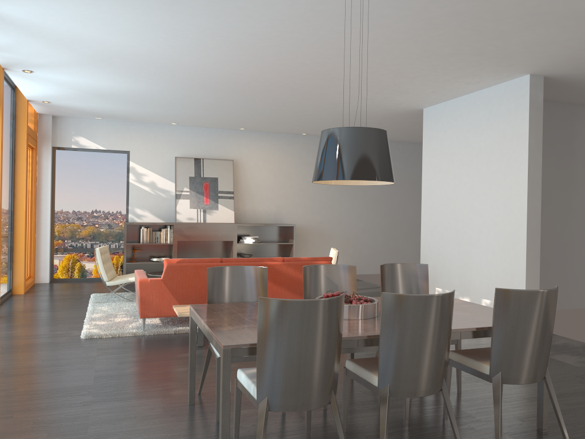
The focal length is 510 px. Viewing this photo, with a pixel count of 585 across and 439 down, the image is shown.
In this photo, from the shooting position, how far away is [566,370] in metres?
4.62

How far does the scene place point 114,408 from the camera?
11.6 feet

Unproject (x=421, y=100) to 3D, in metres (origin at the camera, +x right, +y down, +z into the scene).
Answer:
(1.97, -1.74, 7.70)

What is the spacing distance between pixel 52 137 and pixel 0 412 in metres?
7.27

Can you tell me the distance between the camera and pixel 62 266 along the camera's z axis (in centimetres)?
977

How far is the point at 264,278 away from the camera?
394 cm

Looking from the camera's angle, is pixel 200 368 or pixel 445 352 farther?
pixel 200 368

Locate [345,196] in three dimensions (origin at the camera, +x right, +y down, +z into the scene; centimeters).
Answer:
(123, -43, 1169)

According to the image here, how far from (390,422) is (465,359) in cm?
66

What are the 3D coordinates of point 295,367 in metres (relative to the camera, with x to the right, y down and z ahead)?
(0.01, 0.75, 2.51)

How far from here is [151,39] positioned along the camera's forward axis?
520cm

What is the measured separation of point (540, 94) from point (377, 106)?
8.40ft

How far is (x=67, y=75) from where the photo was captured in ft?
21.8

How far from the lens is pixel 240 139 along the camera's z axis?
10.9 meters

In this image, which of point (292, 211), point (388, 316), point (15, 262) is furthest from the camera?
point (292, 211)

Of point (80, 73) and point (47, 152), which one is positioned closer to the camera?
point (80, 73)

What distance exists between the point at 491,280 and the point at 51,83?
662 centimetres

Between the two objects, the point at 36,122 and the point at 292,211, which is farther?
the point at 292,211

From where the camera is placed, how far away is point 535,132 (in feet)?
20.4

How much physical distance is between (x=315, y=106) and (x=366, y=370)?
5.93 metres

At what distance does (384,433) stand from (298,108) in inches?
254

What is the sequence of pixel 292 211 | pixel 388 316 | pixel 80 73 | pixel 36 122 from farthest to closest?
pixel 292 211
pixel 36 122
pixel 80 73
pixel 388 316

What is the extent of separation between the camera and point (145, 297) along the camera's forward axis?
18.4 feet
